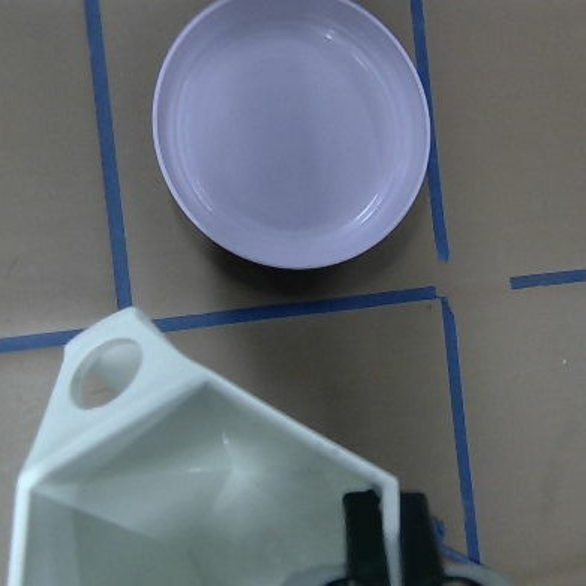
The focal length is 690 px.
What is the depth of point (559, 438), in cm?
55.4
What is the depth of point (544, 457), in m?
0.552
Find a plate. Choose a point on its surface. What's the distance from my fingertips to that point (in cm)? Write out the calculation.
Where the fingertips would meet: pixel (391, 527), depth ≈ 16.0 cm
Plate: pixel (293, 122), depth ≈ 50.8 cm
Forward = object depth - fingertip depth = 50.8 - 16.0 = 34.8 cm
Right of the fingertips ≈ -4.7 cm
Down from the fingertips ≈ -17.0 cm
Total distance = √(forward² + right² + down²) = √(34.8² + (-4.7)² + (-17.0)²) = 39.0 cm
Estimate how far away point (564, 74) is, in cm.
55.7
